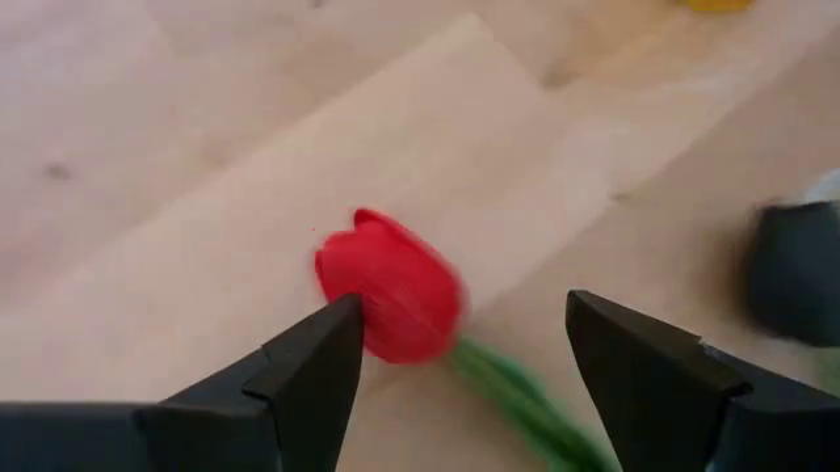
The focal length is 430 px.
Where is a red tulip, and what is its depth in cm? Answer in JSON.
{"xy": [377, 262], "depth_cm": 11.7}
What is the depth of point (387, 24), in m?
0.172
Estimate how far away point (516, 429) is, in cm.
14.0
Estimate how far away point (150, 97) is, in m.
0.156
